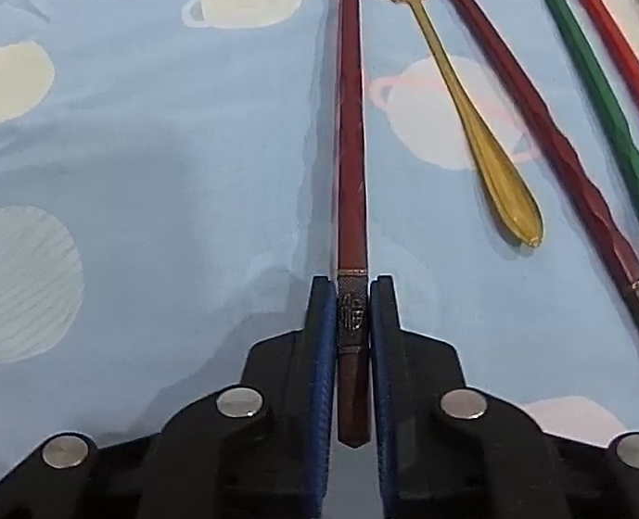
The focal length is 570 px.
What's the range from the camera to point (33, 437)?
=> Approximately 13.2 cm.
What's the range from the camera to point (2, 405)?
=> Approximately 13.4 cm.
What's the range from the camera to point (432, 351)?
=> Approximately 9.6 cm.
